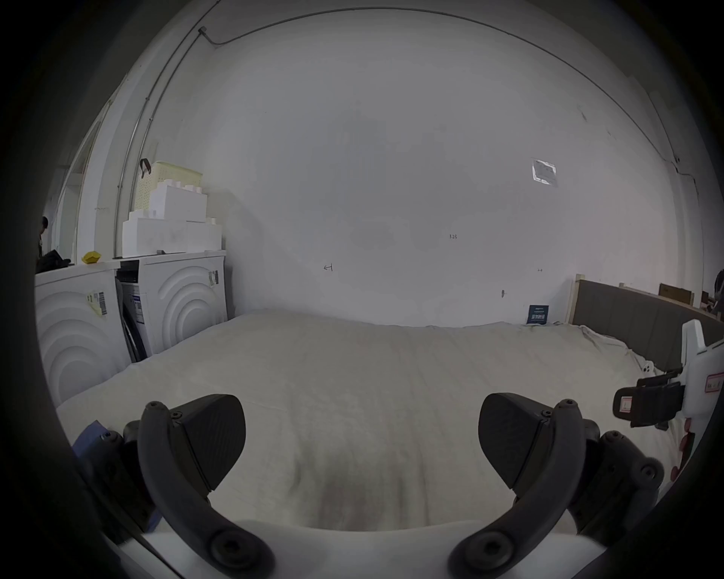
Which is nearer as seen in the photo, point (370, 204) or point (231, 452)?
point (231, 452)

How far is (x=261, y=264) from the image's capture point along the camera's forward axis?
1132mm

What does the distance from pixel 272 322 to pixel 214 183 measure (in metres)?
1.019

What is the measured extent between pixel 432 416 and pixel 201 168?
181.9 centimetres

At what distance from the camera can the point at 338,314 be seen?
1.138 metres

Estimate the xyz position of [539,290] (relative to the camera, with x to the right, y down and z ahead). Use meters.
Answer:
(1.080, 0.003, 1.024)

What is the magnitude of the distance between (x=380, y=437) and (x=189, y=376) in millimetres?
514

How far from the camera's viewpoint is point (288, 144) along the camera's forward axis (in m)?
1.004

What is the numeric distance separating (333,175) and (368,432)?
1113mm

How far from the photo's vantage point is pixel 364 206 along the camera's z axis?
3.404 feet

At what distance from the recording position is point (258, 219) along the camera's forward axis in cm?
109.3

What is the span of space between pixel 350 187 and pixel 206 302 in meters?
0.947

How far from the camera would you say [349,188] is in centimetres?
102.7

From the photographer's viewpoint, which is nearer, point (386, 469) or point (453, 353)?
point (386, 469)

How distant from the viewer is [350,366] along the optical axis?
24.23 inches

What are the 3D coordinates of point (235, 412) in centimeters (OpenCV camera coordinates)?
(-5.7, 5.4, 7.5)

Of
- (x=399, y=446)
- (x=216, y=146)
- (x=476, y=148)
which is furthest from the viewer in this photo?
(x=216, y=146)

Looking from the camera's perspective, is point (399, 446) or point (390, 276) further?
point (390, 276)

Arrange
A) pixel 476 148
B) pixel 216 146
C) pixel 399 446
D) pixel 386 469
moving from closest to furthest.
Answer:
pixel 386 469 < pixel 399 446 < pixel 476 148 < pixel 216 146

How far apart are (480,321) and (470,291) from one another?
7.48 inches

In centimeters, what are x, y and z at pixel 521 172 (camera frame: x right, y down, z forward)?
(94.9, -70.2, 91.8)

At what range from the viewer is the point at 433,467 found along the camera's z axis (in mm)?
267

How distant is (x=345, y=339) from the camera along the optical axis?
2.670 ft
